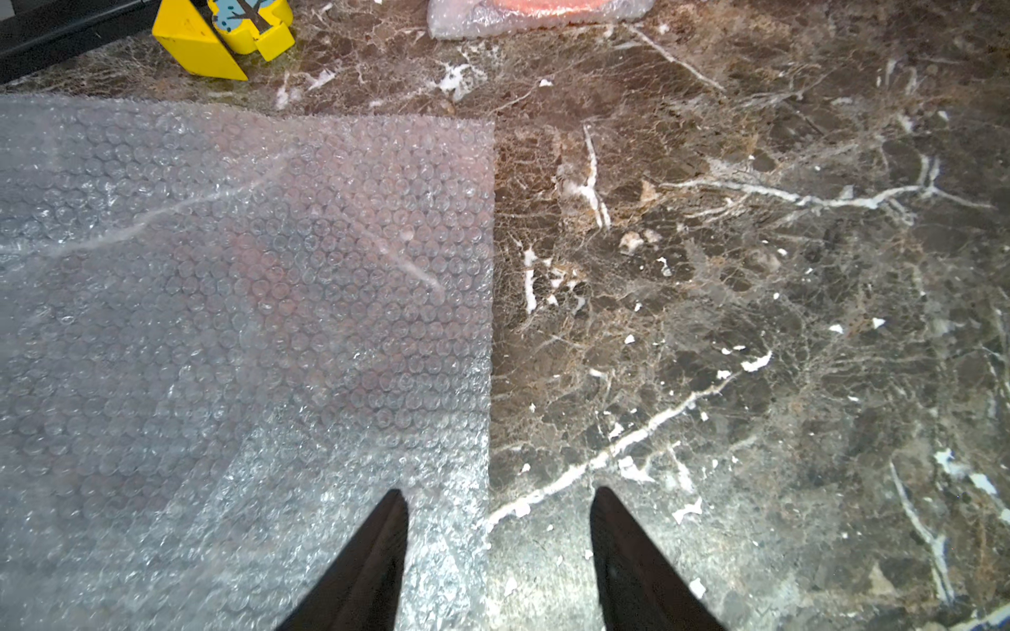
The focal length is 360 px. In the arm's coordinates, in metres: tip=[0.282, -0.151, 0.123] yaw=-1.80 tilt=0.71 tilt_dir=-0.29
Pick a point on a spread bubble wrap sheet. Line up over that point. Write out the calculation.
Spread bubble wrap sheet: pixel (246, 299)
Spot straight below the gripper: (487, 449)
Gap right in the picture ≈ -0.143 m
Gap up in the picture ≈ 0.081 m
Picture right, in the arm's axes = (cos(yaw), sin(yaw)) = (cos(-1.80), sin(-1.80)) = (-0.227, -0.974)
Picture up, in the arm's axes = (-sin(yaw), cos(yaw)) = (0.974, -0.227)
Move = gap right · picture right + gap up · picture up = -0.143 · (-0.227, -0.974) + 0.081 · (0.974, -0.227) = (0.111, 0.121) m
New position = tip + move = (0.282, -0.151) + (0.111, 0.121) = (0.393, -0.030) m
Length of the move = √(0.111² + 0.121²) = 0.164 m
Lined up before moving (within 0.02 m)? 0.164 ≥ 0.02, so no
